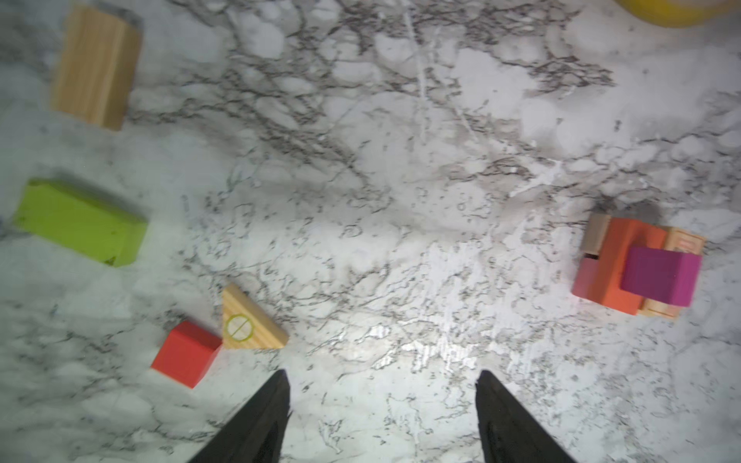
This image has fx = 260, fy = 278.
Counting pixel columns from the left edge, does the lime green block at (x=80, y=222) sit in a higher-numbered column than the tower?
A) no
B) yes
A
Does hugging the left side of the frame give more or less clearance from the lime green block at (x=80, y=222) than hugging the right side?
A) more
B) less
B
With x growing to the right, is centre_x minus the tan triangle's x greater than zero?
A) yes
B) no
A
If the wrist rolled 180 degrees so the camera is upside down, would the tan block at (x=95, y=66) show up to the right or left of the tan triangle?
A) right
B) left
A
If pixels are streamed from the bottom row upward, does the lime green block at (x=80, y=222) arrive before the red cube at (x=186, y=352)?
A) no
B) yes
A
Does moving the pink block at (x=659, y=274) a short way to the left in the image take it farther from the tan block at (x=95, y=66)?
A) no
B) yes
A
